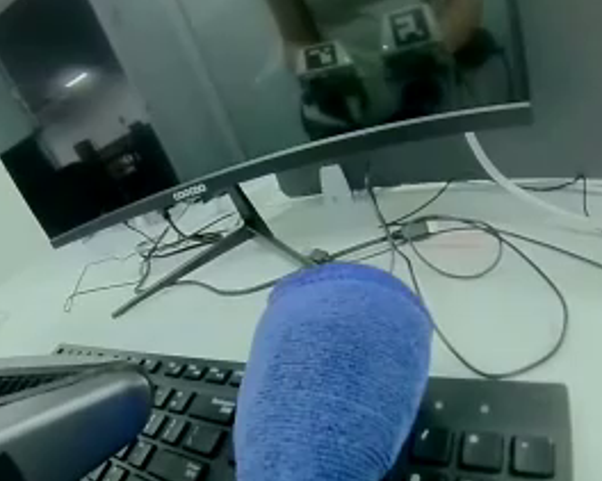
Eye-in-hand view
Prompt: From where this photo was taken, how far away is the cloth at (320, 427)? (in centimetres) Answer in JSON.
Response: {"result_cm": 8.1}

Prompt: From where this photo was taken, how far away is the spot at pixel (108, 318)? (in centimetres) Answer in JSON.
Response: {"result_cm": 42.0}

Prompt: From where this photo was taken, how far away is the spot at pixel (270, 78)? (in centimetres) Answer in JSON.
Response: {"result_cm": 28.0}

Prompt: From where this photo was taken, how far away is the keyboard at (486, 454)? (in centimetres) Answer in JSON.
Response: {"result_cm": 9.9}

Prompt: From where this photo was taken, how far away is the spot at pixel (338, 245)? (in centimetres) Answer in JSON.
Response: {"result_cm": 37.0}

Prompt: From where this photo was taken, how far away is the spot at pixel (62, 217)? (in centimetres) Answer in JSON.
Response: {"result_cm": 44.0}

